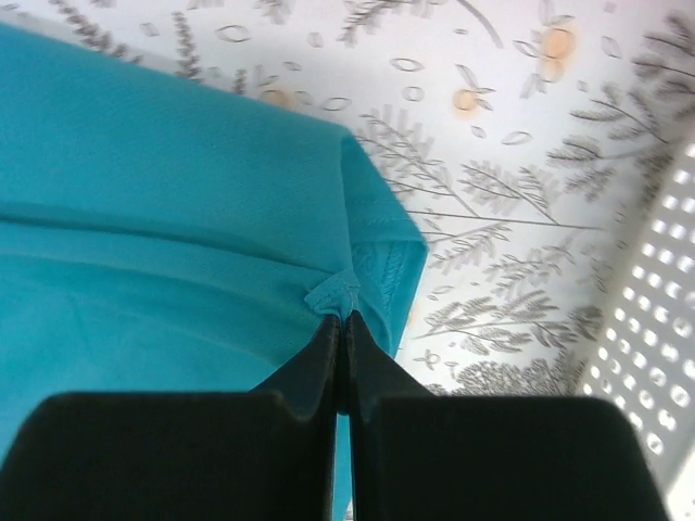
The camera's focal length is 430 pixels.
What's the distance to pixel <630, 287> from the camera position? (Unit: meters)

Around 0.199 m.

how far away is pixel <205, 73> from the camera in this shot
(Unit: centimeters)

About 16.0 cm from the camera.

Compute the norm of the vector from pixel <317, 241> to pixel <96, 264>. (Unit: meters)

0.089 m

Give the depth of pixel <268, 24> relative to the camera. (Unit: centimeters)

Roughly 15.7 cm from the viewpoint.

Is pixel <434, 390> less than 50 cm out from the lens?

yes

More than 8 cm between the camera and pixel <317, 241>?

yes

